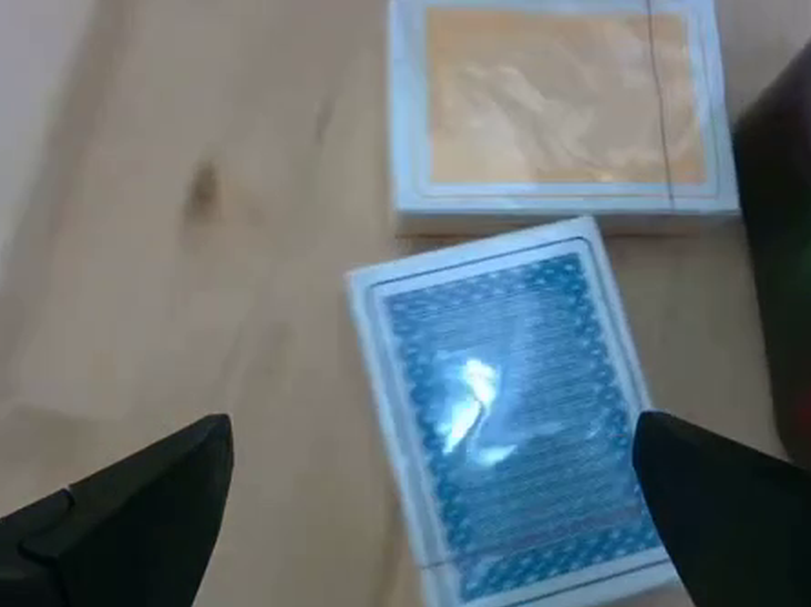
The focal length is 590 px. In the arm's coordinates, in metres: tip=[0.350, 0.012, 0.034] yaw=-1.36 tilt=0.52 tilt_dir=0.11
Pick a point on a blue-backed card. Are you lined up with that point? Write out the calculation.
Blue-backed card: at (516, 429)
Going straight down, the gripper lands at: (422, 436)
Gap right in the picture: about 0.023 m
Gap up in the picture: about 0.001 m
Picture right, in the arm's axes = (cos(yaw), sin(yaw)) = (cos(-1.36), sin(-1.36)) = (0.209, -0.978)
Picture up, in the arm's axes = (-sin(yaw), cos(yaw)) = (0.978, 0.209)
Move = gap right * picture right + gap up * picture up = 0.023 * (0.209, -0.978) + 0.001 * (0.978, 0.209) = (0.006, -0.022) m
New position = tip + move = (0.350, 0.012) + (0.006, -0.022) = (0.356, -0.010) m
Distance to move = sqrt(0.006^2 + (-0.022)^2) = 0.023 m
Lined up (within 0.02 m)? 0.023 >= 0.02, so no
